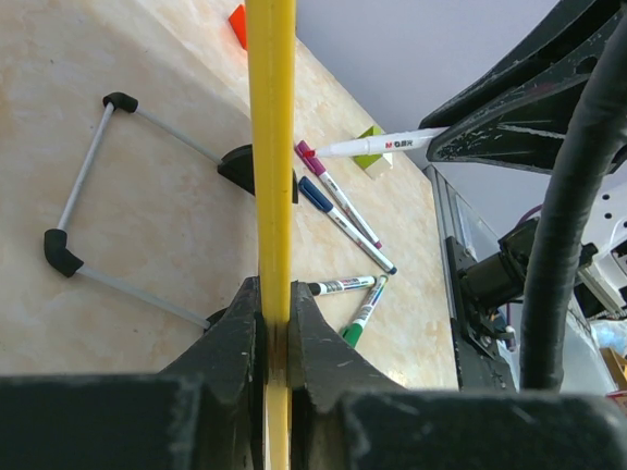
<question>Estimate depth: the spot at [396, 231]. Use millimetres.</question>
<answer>592</answer>
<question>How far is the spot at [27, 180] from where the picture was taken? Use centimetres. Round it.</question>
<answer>24</answer>
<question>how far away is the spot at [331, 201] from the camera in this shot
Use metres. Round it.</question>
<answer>0.50</answer>
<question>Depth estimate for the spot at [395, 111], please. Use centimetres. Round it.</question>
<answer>84</answer>
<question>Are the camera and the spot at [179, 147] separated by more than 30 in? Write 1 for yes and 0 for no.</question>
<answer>0</answer>
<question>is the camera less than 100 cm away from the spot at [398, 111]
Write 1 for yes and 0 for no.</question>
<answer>1</answer>
